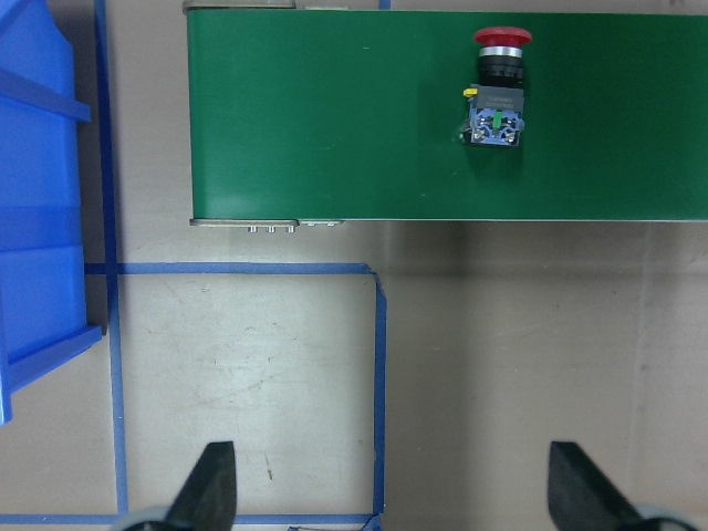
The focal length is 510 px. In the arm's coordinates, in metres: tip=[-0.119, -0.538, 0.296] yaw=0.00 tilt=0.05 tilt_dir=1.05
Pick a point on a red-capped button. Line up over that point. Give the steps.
Red-capped button: pixel (500, 35)
Spot straight below the gripper: (364, 308)
Gap right in the picture ≈ 0.099 m
Gap up in the picture ≈ 0.207 m
Picture right, in the arm's axes = (cos(yaw), sin(yaw)) = (cos(0.00), sin(0.00)) = (1.000, 0.000)
Picture up, in the arm's axes = (-sin(yaw), cos(yaw)) = (0.000, 1.000)
Move = gap right × picture right + gap up × picture up = 0.099 × (1.000, 0.000) + 0.207 × (0.000, 1.000) = (0.099, 0.207) m
Target = tip + move = (-0.119, -0.538) + (0.099, 0.207) = (-0.020, -0.331) m
Length of the move = √(0.099² + 0.207²) = 0.229 m
Already lined up (within 0.02 m)? 0.229 ≥ 0.02, so no
